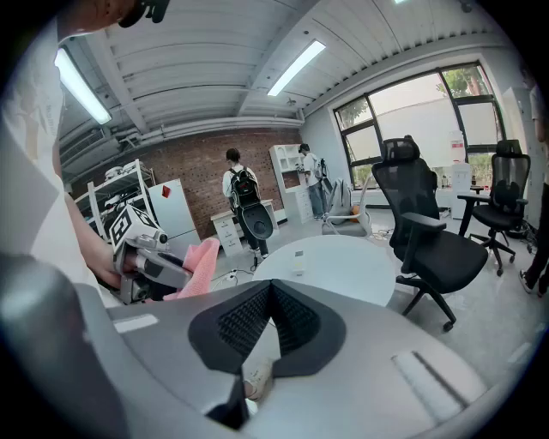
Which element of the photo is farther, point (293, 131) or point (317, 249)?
point (293, 131)

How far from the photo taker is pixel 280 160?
298.9cm

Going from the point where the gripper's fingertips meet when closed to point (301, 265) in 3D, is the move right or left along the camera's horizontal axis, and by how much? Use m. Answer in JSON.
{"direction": "right", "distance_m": 0.097}

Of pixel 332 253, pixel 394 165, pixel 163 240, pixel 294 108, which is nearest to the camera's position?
pixel 163 240

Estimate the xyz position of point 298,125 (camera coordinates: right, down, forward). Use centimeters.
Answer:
(58.1, -248.3, 303.0)

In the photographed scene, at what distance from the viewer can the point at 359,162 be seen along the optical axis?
2.579 metres

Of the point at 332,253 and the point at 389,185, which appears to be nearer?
the point at 332,253

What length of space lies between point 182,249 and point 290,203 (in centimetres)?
243.1

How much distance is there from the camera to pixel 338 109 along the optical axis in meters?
2.338

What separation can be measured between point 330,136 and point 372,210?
196.2 centimetres

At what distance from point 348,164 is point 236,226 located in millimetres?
3060

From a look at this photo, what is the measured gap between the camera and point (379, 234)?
161.3 cm

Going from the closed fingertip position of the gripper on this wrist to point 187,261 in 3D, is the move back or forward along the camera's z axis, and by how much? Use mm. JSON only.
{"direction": "forward", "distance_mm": 53}

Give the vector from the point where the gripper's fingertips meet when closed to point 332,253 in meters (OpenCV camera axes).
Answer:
(0.228, 0.090, 0.382)

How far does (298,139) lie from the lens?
3353 millimetres

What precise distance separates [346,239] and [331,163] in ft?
9.700

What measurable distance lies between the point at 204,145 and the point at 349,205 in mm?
2949

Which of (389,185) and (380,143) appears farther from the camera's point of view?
(380,143)

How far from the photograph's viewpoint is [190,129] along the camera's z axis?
6.301 feet

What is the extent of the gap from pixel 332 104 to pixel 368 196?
228.4cm

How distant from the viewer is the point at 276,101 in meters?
2.267

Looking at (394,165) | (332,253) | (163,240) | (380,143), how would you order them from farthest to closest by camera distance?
(380,143) → (394,165) → (332,253) → (163,240)

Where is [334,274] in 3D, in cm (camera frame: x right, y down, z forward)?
(18.3, 18.4, 37.9)

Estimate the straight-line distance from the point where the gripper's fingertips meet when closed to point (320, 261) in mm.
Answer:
410

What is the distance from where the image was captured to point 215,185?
2630 millimetres

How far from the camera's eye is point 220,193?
2705 mm

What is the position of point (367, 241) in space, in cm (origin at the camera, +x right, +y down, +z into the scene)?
(38.4, 10.0, 48.3)
